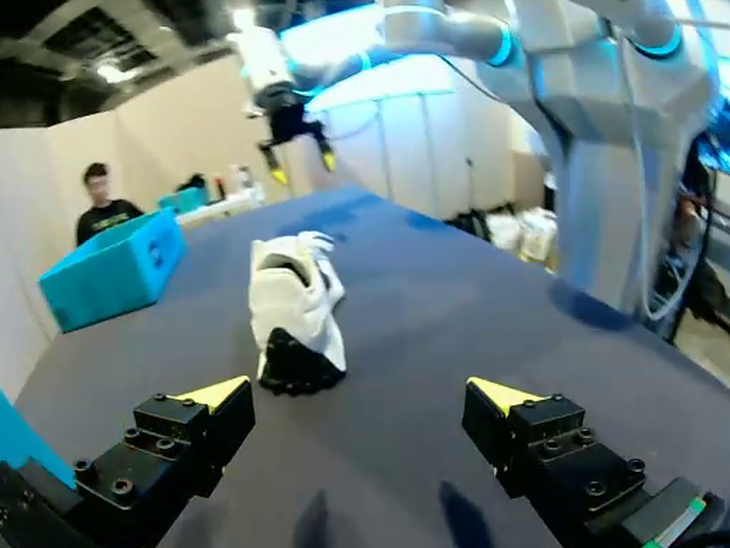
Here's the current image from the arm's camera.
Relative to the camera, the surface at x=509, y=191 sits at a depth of 113.4 in.
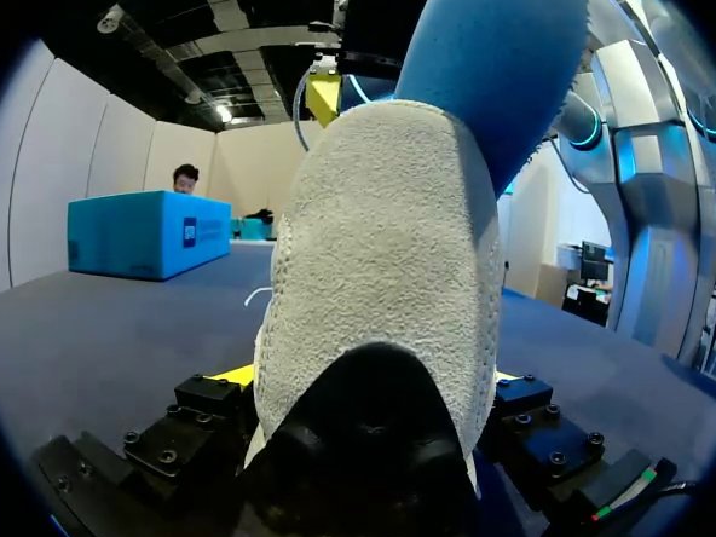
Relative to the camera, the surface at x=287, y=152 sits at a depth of 88.9 in.
